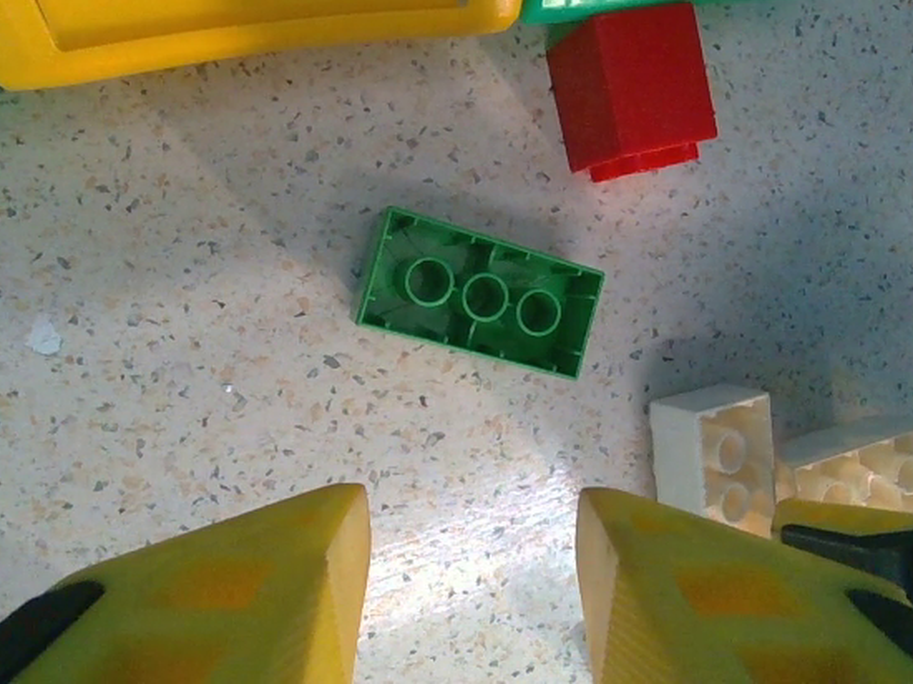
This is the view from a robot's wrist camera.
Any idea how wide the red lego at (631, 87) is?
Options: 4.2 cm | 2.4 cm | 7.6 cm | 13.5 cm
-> 4.2 cm
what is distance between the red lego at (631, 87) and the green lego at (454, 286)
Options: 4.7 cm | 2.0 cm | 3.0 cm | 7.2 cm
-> 7.2 cm
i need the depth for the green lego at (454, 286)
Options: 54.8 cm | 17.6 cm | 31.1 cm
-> 17.6 cm
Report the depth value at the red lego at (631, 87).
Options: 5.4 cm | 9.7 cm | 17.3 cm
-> 17.3 cm
